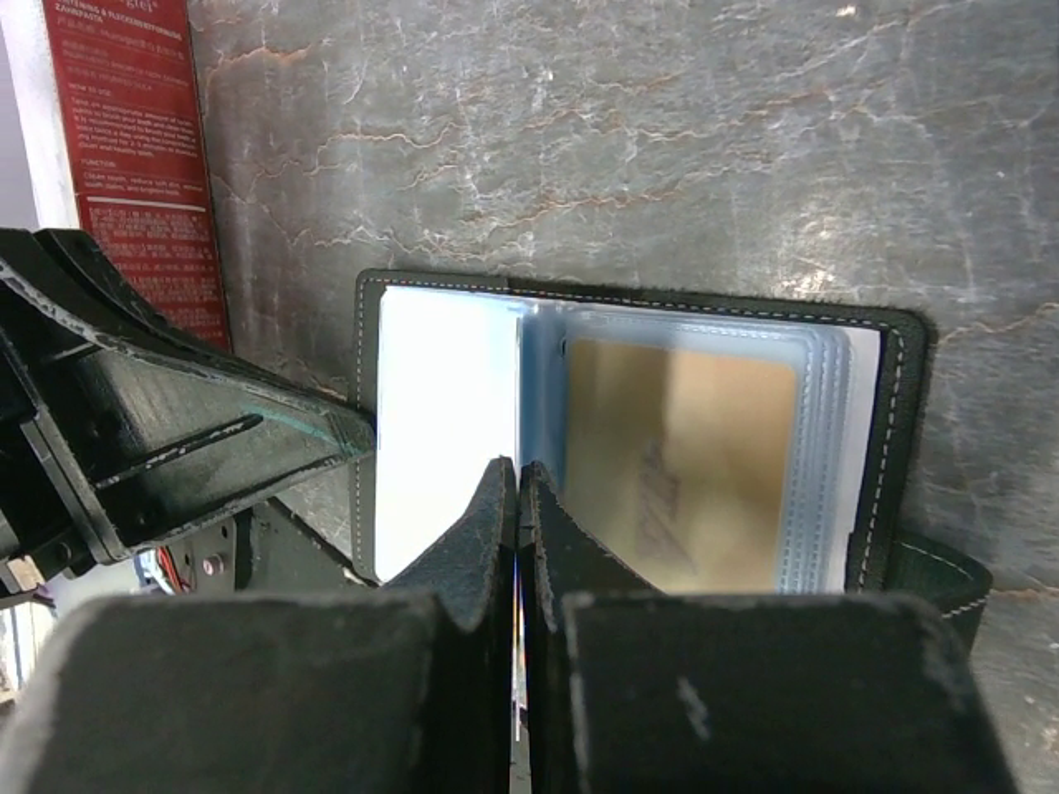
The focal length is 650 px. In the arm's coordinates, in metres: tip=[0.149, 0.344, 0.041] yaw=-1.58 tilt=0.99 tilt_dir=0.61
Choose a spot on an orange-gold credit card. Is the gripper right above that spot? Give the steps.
Orange-gold credit card: at (685, 463)
Spot straight below the gripper: (575, 459)
Gap right in the picture ~ 0.031 m
Gap up in the picture ~ 0.004 m
Picture right, in the arm's axes = (cos(yaw), sin(yaw)) = (cos(-1.58), sin(-1.58)) = (-0.009, -1.000)
Picture up, in the arm's axes = (-sin(yaw), cos(yaw)) = (1.000, -0.009)
Move = gap right * picture right + gap up * picture up = 0.031 * (-0.009, -1.000) + 0.004 * (1.000, -0.009) = (0.004, -0.031) m
Goal = tip + move = (0.149, 0.344) + (0.004, -0.031) = (0.153, 0.313) m
Length of the move = sqrt(0.004**2 + (-0.031)**2) = 0.031 m
Lined up (within 0.02 m)? 0.031 >= 0.02, so no
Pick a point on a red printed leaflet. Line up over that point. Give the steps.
Red printed leaflet: at (133, 149)
Spot straight below the gripper: (575, 459)
Gap right in the picture ~ -0.200 m
Gap up in the picture ~ 0.104 m
Picture right, in the arm's axes = (cos(yaw), sin(yaw)) = (cos(-1.58), sin(-1.58)) = (-0.009, -1.000)
Picture up, in the arm's axes = (-sin(yaw), cos(yaw)) = (1.000, -0.009)
Move = gap right * picture right + gap up * picture up = -0.200 * (-0.009, -1.000) + 0.104 * (1.000, -0.009) = (0.106, 0.199) m
Goal = tip + move = (0.149, 0.344) + (0.106, 0.199) = (0.255, 0.543) m
Length of the move = sqrt(0.106**2 + 0.199**2) = 0.225 m
Lined up already (within 0.02 m)? 0.225 >= 0.02, so no
